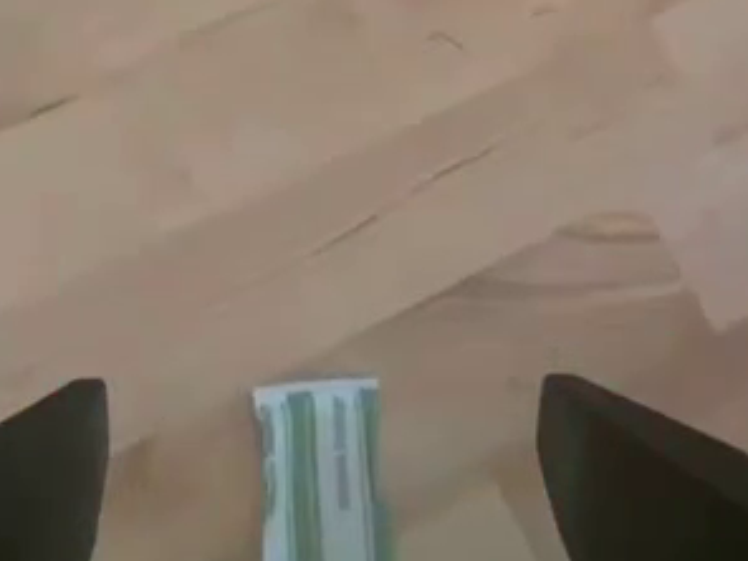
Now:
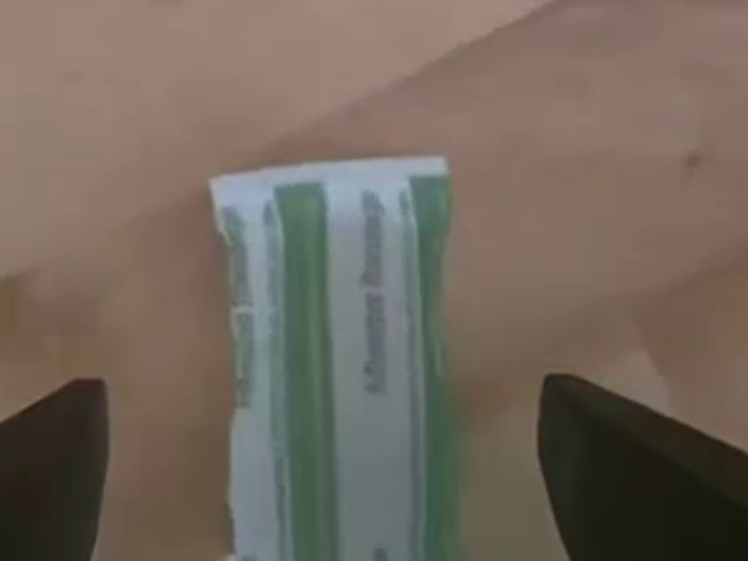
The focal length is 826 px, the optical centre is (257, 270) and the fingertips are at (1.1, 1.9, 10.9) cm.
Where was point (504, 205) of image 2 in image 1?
[411, 406]
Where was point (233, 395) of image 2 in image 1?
[265, 508]
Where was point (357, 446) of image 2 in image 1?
[334, 540]
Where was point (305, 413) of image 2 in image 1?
[304, 523]
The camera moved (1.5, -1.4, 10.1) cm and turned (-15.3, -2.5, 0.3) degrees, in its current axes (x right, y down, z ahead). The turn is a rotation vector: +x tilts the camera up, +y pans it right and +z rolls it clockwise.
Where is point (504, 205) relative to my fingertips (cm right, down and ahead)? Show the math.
Same point in image 1: (411, 406)
Lens distortion: small
Without the rotation = (411, 406) rotated by (15.3, 2.5, -0.3) degrees = (448, 183)
Parallax in x = 448 - 504 = -56 px
Pixels from centre = 448 - 257 = 191 px
Depth = (focal length × move right - pixels from centre × move ahead) / parallax = (826 × 1.5 - 191 × 10.1) / (-56) = (1239 - 1929.1) / (-56) = -690.1 / (-56) = 12.3 cm
Right of the camera = (x - centre x) × depth / focal length = (504 - 257) × 12.3 / 826 = 3.7 cm
Down from the camera = (y - centre y) × depth / focal length = (205 - 270) × 12.3 / 826 = -1.0 cm
Offset = (right, down, depth) - fingertips = (3.7, -1.0, 12.3) - (1.1, 1.9, 10.9) = (2.6, -2.9, 1.4) cm
Between the fingers? no
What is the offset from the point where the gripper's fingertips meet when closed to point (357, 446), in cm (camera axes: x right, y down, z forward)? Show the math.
Same point in image 1: (334, 540)
Lens distortion: small
Without the rotation = (334, 540) rotated by (15.3, 2.5, -0.3) degrees = (367, 311)
Parallax in y = 311 - 446 = -135 px
Pixels from centre = 311 - 270 = 41 px
Depth = (focal length × move down - pixels from centre × move ahead) / parallax = (826 × (-1.4) - 41 × 10.1) / (-135) = (-1156.4 - 414.1) / (-135) = -1570.5 / (-135) = 11.6 cm
Right of the camera = (x - centre x) × depth / focal length = (357 - 257) × 11.6 / 826 = 1.4 cm
Down from the camera = (y - centre y) × depth / focal length = (446 - 270) × 11.6 / 826 = 2.5 cm
Offset = (right, down, depth) - fingertips = (1.4, 2.5, 11.6) - (1.1, 1.9, 10.9) = (0.3, 0.6, 0.7) cm
Between the fingers? yes
